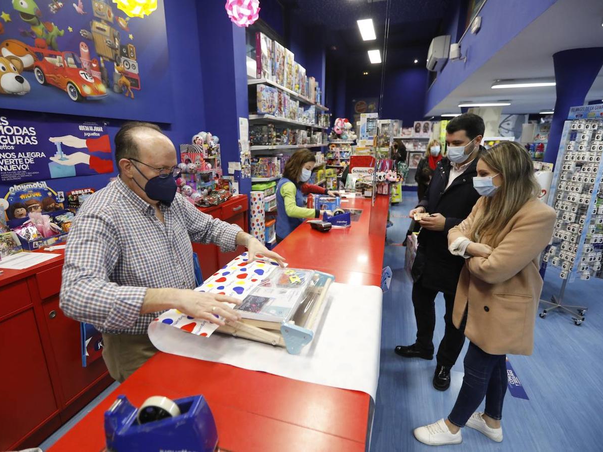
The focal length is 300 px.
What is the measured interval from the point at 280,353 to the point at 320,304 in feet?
0.93

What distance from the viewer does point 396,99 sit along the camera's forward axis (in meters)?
11.5

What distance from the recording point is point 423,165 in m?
5.64

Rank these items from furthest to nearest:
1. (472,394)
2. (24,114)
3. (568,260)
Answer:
1. (568,260)
2. (24,114)
3. (472,394)

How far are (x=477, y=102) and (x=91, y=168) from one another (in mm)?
8485

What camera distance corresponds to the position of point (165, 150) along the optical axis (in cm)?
134

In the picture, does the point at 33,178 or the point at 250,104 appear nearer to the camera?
the point at 33,178

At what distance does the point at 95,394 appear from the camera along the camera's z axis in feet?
7.17

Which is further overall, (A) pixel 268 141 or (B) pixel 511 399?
(A) pixel 268 141

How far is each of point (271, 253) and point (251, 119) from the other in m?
3.31

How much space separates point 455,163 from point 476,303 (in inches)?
40.5

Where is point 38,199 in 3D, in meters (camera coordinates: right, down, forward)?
(-1.94, -0.19, 2.16)

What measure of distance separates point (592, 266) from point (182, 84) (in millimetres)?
5128

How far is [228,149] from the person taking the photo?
4.08 meters

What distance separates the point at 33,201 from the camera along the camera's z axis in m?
2.12

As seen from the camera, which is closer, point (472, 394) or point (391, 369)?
point (472, 394)

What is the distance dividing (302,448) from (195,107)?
4017mm

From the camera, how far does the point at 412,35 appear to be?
31.5 ft

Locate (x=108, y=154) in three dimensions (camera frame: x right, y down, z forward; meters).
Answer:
(-1.79, -0.66, 2.72)

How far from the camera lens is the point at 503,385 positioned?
182 cm

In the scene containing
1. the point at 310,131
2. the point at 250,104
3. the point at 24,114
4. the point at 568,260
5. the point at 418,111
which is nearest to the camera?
the point at 24,114

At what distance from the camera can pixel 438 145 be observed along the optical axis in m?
5.83

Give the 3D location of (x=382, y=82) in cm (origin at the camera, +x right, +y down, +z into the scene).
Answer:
(76, -136, 289)
